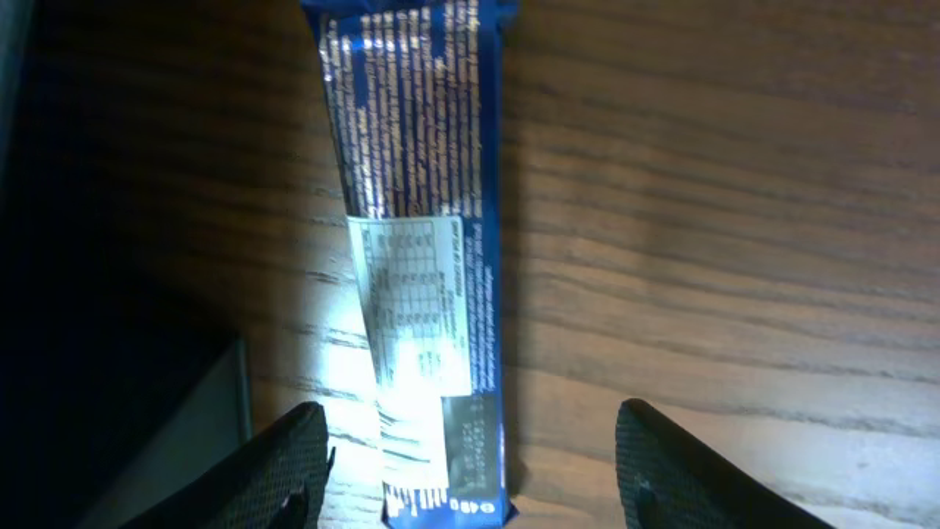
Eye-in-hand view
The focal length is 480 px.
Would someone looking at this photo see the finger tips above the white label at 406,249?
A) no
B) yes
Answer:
A
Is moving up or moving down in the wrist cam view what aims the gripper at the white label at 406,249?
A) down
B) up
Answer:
B
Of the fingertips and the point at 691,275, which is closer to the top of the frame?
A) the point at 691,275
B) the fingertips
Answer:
A
